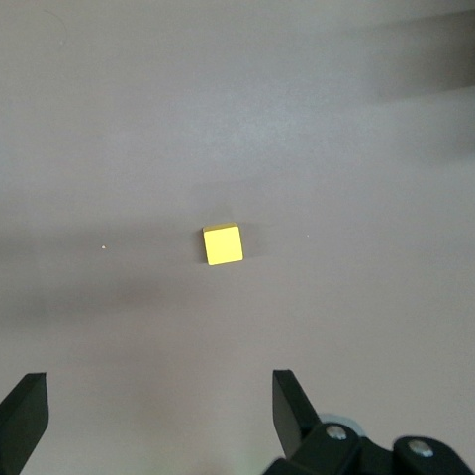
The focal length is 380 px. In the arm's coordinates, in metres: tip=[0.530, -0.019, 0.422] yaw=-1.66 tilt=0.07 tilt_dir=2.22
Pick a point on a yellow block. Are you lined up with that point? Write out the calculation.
Yellow block: pixel (223, 244)
Where the gripper would land: (190, 232)
Offset right in the picture ≈ 0.047 m
Offset up in the picture ≈ -0.012 m
Picture right, in the arm's axes = (cos(yaw), sin(yaw)) = (cos(-1.66), sin(-1.66)) = (-0.089, -0.996)
Picture up, in the arm's axes = (-sin(yaw), cos(yaw)) = (0.996, -0.089)
Move = offset right × picture right + offset up × picture up = 0.047 × (-0.089, -0.996) + (-0.012) × (0.996, -0.089) = (-0.016, -0.046) m
New position = tip + move = (0.530, -0.019) + (-0.016, -0.046) = (0.514, -0.065) m
Length of the move = √((-0.016)² + (-0.046)²) = 0.049 m
Lined up (within 0.02 m)? 0.049 ≥ 0.02, so no
